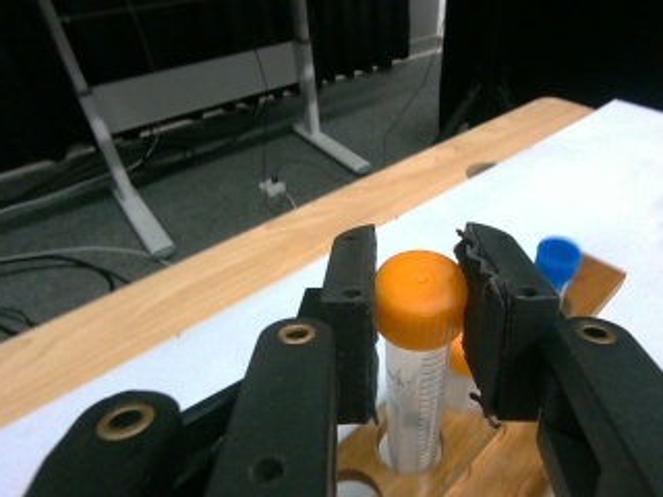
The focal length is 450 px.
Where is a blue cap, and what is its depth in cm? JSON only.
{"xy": [558, 257], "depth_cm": 17.2}
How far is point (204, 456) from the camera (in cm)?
6.3
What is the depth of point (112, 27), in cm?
153.9
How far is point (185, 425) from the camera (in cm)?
6.1
